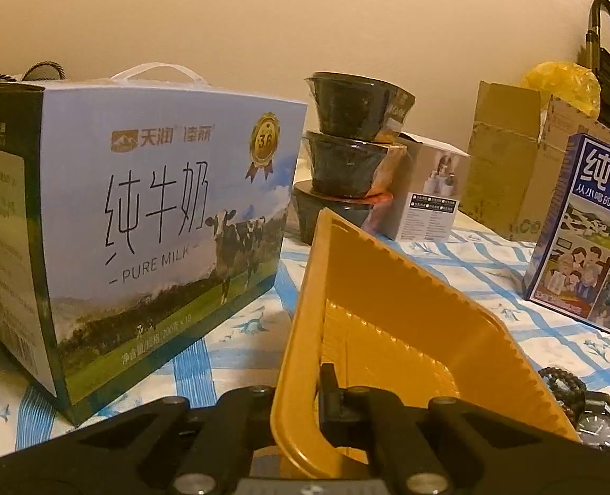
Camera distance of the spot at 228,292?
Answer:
The camera sees the spot at 228,292 at a depth of 34.4 cm.
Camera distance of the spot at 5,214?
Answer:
The camera sees the spot at 5,214 at a depth of 17.1 cm.
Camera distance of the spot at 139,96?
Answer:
The camera sees the spot at 139,96 at a depth of 18.6 cm.
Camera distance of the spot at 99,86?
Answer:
The camera sees the spot at 99,86 at a depth of 16.1 cm.
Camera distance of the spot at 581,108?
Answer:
The camera sees the spot at 581,108 at a depth of 116.0 cm.
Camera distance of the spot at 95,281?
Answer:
The camera sees the spot at 95,281 at a depth of 19.9 cm.
